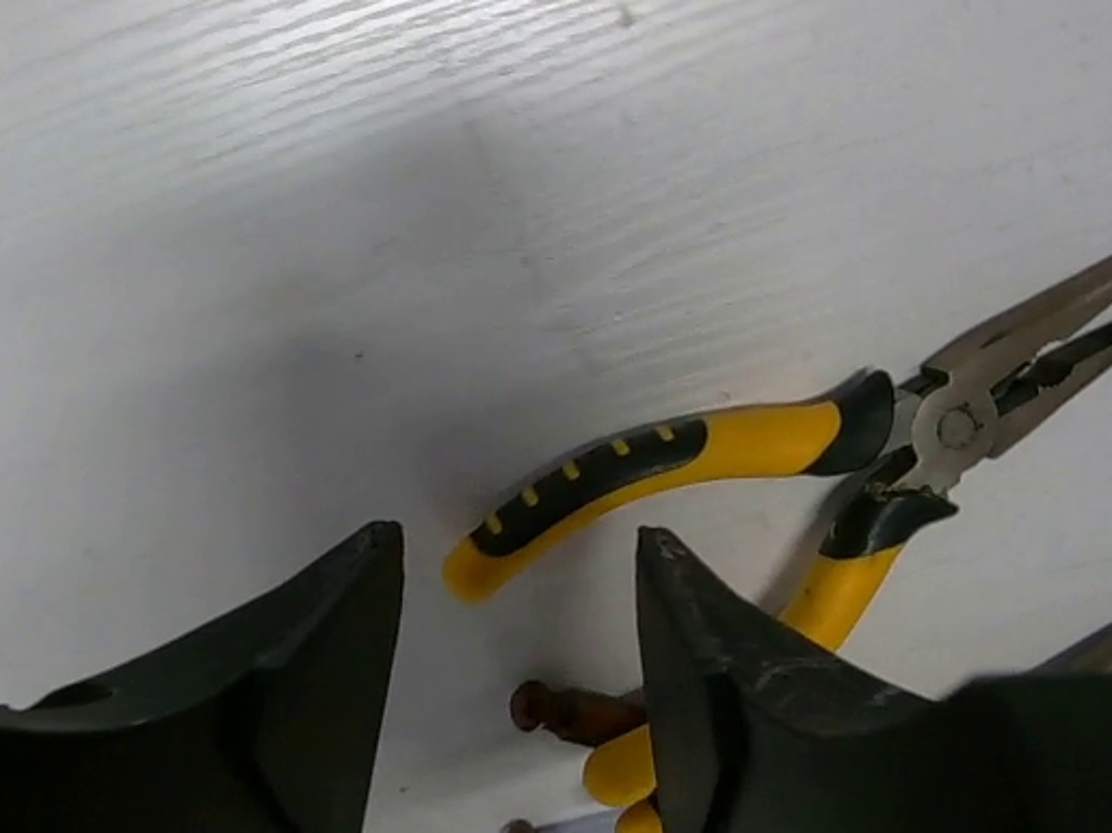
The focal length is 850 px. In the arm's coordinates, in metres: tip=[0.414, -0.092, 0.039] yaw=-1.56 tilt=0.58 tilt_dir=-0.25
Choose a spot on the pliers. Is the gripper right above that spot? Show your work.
Pliers: at (983, 392)
Going straight down, the gripper lands at: (505, 509)
Gap right in the picture ≈ 0.099 m
Gap up in the picture ≈ 0.019 m
Picture right, in the arm's axes = (cos(yaw), sin(yaw)) = (cos(-1.56), sin(-1.56)) = (0.011, -1.000)
Picture up, in the arm's axes = (-sin(yaw), cos(yaw)) = (1.000, 0.011)
Move = gap right * picture right + gap up * picture up = 0.099 * (0.011, -1.000) + 0.019 * (1.000, 0.011) = (0.020, -0.099) m
New position = tip + move = (0.414, -0.092) + (0.020, -0.099) = (0.434, -0.191) m
Distance to move = sqrt(0.020^2 + (-0.099)^2) = 0.101 m
Lined up (within 0.02 m)? 0.101 >= 0.02, so no
